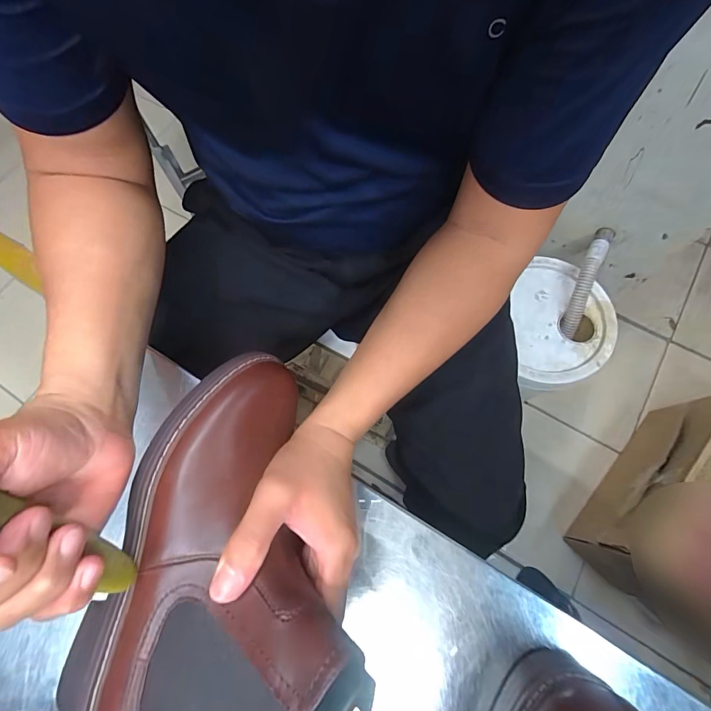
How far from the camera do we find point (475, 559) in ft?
1.009

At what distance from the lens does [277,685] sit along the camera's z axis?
195 millimetres

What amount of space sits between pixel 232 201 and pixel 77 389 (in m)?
0.239

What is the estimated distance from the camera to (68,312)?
26.7 centimetres

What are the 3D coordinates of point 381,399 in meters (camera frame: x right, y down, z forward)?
(0.021, 0.035, 0.300)

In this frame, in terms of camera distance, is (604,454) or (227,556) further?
(604,454)

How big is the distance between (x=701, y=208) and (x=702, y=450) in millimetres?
496

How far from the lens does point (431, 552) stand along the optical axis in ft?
1.021

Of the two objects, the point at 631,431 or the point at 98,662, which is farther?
the point at 631,431

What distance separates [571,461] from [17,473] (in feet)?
3.827

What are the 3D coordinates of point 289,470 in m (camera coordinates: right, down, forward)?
(-0.045, 0.078, 0.257)

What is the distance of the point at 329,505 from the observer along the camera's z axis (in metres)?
0.255

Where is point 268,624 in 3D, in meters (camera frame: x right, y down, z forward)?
(-0.049, 0.150, 0.211)

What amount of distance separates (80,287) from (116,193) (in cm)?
8.7

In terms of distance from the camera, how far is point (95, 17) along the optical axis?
0.687 feet

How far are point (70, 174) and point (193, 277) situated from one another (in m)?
0.182

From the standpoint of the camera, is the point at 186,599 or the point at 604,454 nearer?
the point at 186,599

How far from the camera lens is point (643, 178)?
675mm

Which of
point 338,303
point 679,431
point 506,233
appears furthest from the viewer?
point 679,431

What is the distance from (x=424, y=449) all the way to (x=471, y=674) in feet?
0.613

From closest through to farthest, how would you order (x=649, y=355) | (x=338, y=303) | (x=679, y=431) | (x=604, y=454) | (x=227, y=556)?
1. (x=227, y=556)
2. (x=338, y=303)
3. (x=679, y=431)
4. (x=604, y=454)
5. (x=649, y=355)

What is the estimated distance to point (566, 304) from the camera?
0.820 meters

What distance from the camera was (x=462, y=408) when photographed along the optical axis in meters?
0.392
